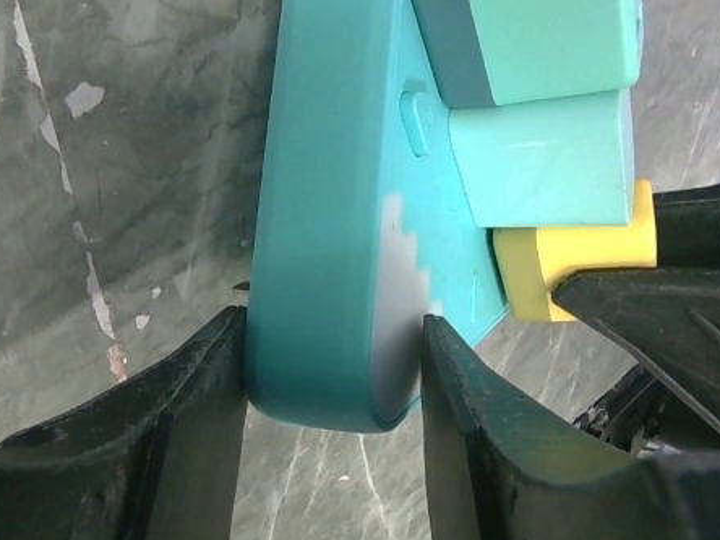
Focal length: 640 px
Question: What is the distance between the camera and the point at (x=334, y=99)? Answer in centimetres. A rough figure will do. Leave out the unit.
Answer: 13

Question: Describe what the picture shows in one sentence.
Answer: Black gripper fingers are around a teal object with a pale stepped patch on its side, next to lighter teal blocky parts and a yellow one, above a worn grey surface with pale marks.

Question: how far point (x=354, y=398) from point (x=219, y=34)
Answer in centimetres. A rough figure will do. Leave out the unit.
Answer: 10

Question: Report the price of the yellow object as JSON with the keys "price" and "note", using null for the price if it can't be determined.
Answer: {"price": null, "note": "The price can't be told from the photo."}

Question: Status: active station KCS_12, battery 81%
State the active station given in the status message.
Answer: KCS_12

